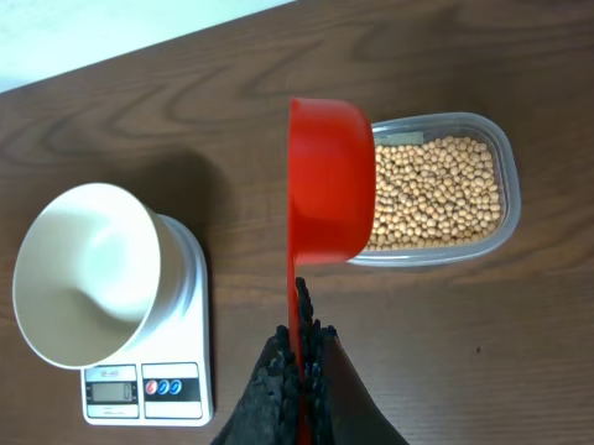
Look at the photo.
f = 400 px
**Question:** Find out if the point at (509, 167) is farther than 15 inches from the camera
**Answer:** no

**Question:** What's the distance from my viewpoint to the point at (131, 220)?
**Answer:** about 16.4 inches

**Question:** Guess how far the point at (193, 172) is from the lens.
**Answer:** about 18.5 inches

